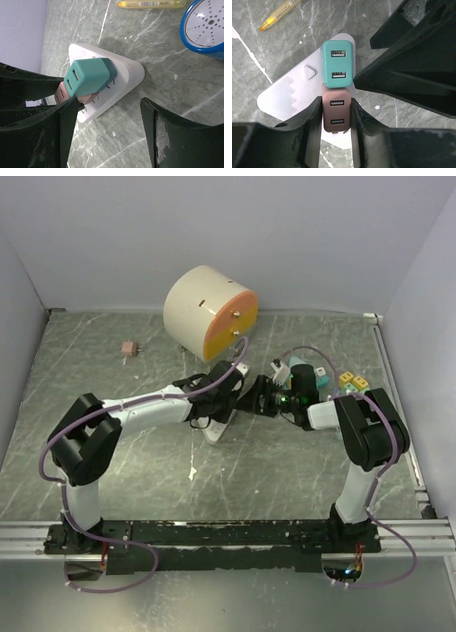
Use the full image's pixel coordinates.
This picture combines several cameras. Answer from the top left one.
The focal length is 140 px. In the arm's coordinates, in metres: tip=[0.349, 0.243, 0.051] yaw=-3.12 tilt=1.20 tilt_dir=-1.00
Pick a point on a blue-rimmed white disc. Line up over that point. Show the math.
Blue-rimmed white disc: at (206, 24)
Going straight down, the gripper lands at: (138, 97)
Gap right in the picture ≈ 0.100 m
Gap up in the picture ≈ 0.039 m
Picture right, in the arm's axes = (cos(yaw), sin(yaw)) = (cos(-3.12), sin(-3.12)) = (-1.000, -0.022)
Picture up, in the arm's axes = (-sin(yaw), cos(yaw)) = (0.022, -1.000)
Move = gap right × picture right + gap up × picture up = 0.100 × (-1.000, -0.022) + 0.039 × (0.022, -1.000) = (-0.099, -0.041) m
Goal = tip + move = (0.349, 0.243) + (-0.099, -0.041) = (0.250, 0.202) m
Distance to move = √((-0.099)² + (-0.041)²) = 0.107 m
Lined up before moving (within 0.02 m)? 0.107 ≥ 0.02, so no
